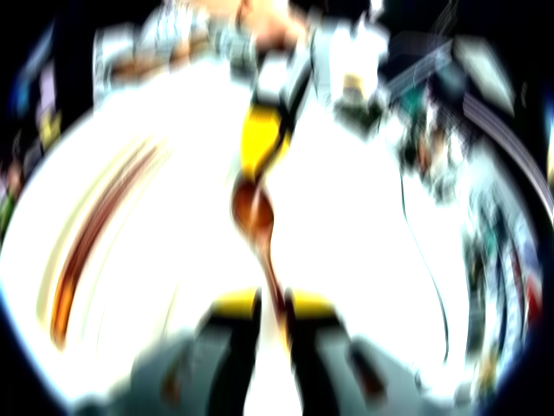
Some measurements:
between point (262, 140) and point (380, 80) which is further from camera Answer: Point (380, 80) is further away.
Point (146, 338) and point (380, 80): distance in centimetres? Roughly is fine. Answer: Best guess: 60 cm.
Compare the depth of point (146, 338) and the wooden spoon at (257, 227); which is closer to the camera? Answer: Point (146, 338) is nearer the lens.
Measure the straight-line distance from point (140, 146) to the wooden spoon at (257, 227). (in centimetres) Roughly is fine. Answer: Approximately 16 cm.
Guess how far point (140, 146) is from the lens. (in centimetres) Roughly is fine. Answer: 15 cm, roughly.
